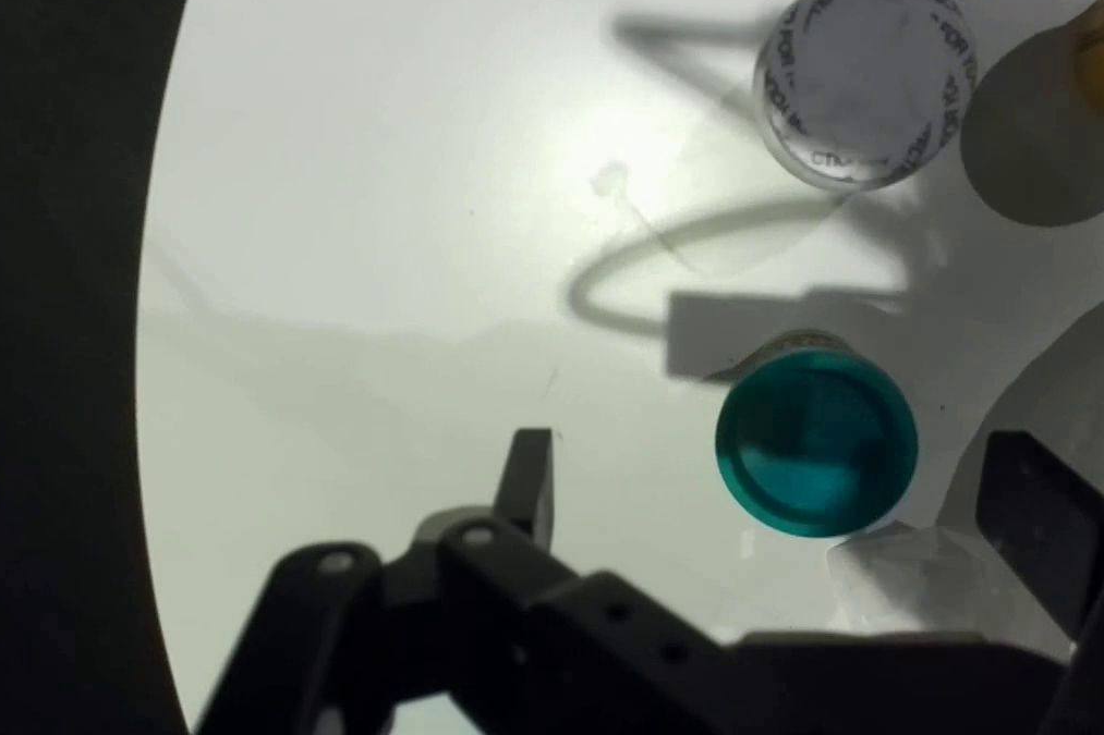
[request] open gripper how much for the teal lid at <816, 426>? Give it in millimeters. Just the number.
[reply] 51
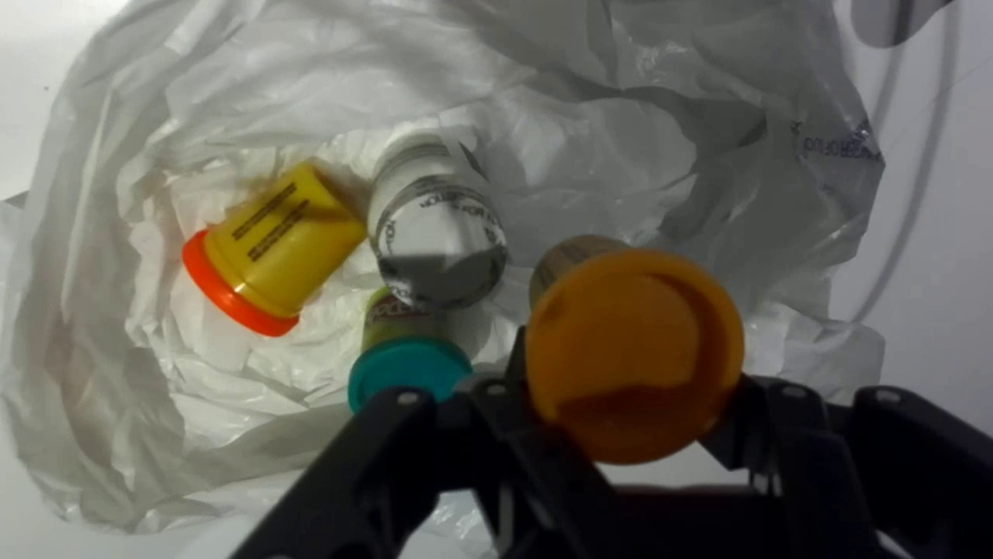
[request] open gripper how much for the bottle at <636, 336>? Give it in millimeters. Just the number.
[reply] 50
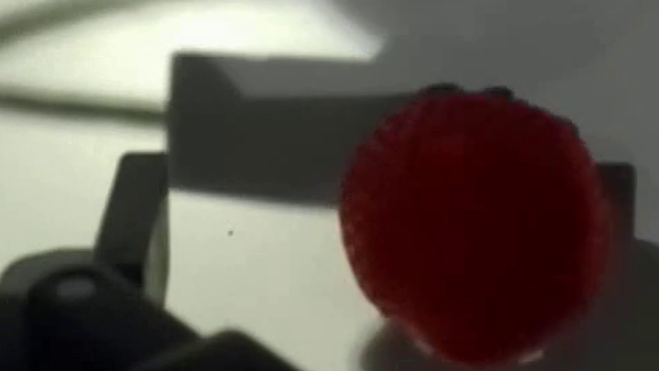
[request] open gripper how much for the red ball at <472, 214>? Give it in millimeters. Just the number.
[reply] 46
